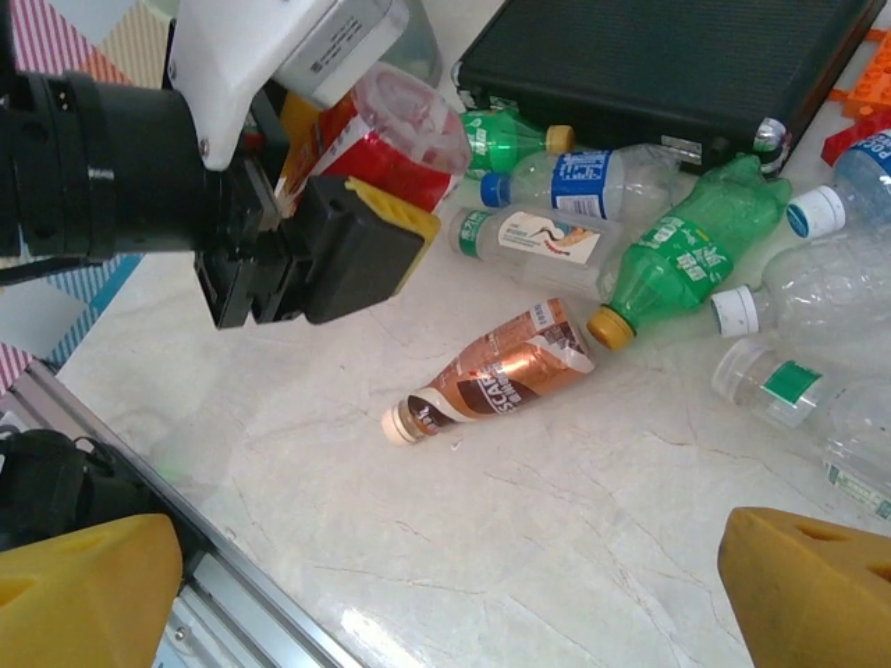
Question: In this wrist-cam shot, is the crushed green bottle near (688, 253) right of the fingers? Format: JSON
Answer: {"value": true}

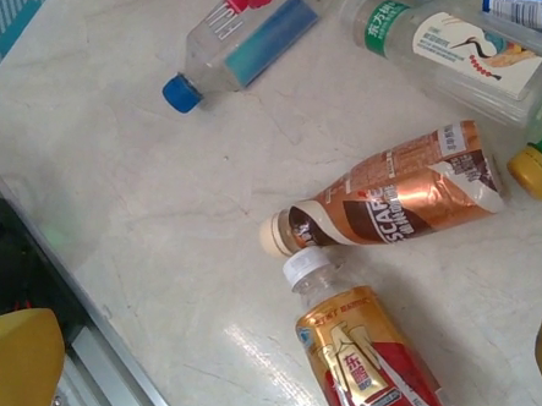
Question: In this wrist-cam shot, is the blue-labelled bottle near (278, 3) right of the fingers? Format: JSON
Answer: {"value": false}

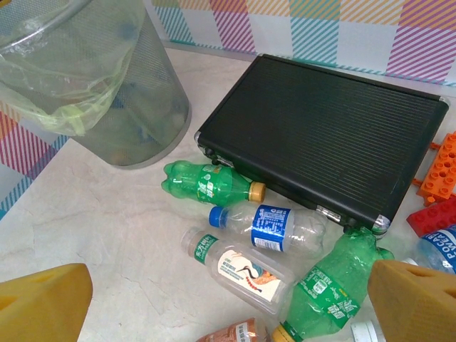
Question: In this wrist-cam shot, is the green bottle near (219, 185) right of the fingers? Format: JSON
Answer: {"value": false}

